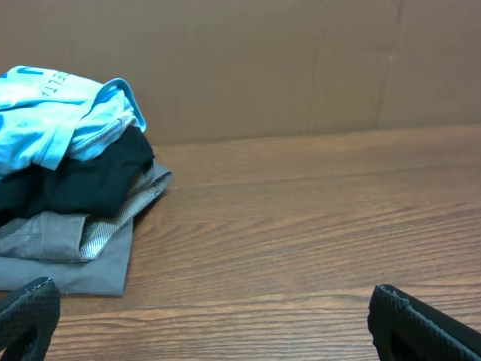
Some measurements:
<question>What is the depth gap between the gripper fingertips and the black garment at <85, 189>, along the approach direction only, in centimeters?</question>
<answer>approx. 21.0 centimeters</answer>
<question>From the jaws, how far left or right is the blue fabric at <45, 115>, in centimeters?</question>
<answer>17.9 centimeters left</answer>
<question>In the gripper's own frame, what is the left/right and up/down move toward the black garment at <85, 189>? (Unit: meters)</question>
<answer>0.127 meters left, then 0.075 meters down</answer>
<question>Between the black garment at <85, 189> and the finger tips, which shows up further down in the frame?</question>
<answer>the finger tips</answer>
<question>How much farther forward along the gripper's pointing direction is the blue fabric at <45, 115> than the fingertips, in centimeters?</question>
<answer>approx. 26.5 centimeters</answer>
